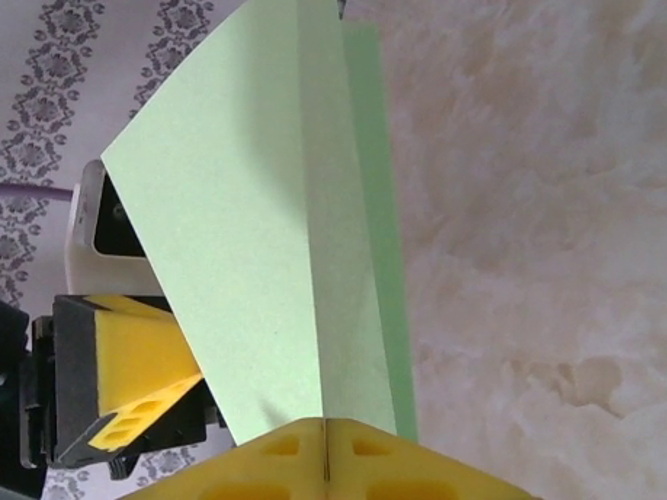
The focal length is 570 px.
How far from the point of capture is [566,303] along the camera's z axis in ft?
1.049

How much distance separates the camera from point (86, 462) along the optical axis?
21.0cm

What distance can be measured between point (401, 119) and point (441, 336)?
0.766 ft

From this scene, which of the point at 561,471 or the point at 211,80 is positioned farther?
the point at 561,471

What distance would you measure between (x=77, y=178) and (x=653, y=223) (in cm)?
66.6

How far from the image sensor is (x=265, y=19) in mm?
130

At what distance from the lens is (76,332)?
0.195 metres

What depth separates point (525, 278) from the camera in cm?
35.3

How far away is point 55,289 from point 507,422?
0.598 meters

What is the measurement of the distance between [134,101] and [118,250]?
1.799 ft

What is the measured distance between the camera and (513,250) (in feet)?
1.208

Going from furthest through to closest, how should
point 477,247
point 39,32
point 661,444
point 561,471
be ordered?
point 39,32
point 477,247
point 561,471
point 661,444

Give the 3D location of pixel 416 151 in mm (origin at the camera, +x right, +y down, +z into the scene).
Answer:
(74, -88, 512)

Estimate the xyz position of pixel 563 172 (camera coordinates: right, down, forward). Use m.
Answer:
(0.138, -0.047, 0.345)

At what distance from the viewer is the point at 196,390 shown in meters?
0.265

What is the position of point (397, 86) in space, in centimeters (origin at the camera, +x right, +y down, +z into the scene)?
(6.5, -16.6, 57.7)

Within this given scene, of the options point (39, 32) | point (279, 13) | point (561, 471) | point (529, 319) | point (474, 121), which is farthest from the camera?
point (39, 32)

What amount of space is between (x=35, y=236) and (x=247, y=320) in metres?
0.666

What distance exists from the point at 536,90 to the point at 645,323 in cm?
18.0

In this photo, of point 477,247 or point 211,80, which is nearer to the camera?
point 211,80

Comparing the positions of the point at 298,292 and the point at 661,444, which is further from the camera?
the point at 661,444

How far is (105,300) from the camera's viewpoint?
0.208 meters

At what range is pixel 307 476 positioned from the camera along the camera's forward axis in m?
0.072
